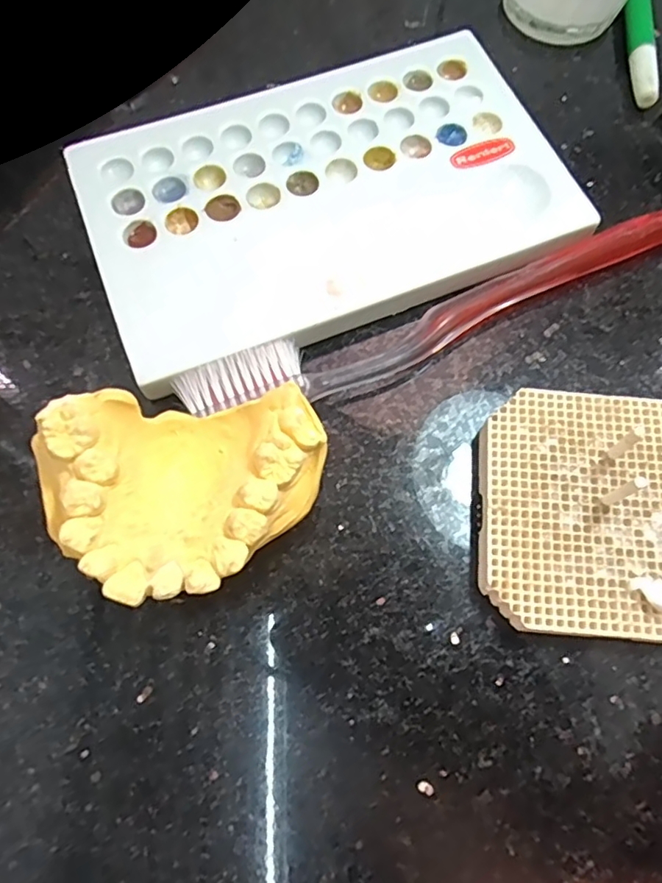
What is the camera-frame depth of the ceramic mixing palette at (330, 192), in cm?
19.0
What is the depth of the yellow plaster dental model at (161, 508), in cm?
14.3
